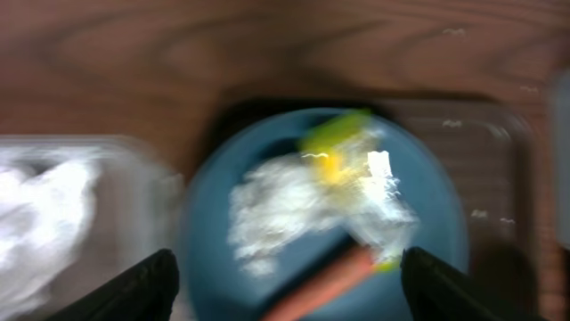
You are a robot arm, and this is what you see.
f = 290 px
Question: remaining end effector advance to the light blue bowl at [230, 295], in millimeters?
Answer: approx. 87 millimeters

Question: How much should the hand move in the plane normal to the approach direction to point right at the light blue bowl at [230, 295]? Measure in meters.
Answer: left: 0.044 meters, down: 0.123 meters

